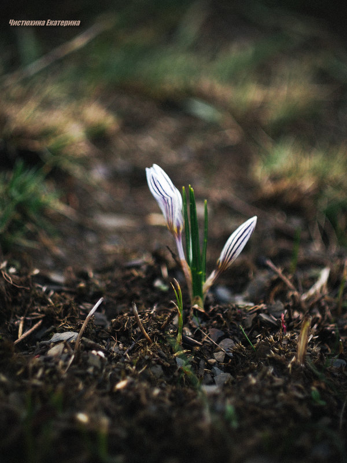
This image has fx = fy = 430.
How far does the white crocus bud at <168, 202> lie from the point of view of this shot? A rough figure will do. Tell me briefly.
About 23cm.
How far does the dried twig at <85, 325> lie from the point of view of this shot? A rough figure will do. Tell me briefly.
About 22cm.
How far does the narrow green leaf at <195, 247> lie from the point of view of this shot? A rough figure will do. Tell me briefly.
About 23cm.
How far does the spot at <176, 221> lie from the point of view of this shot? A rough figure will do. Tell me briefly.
About 23cm.
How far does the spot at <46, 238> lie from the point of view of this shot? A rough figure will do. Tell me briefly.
About 33cm.
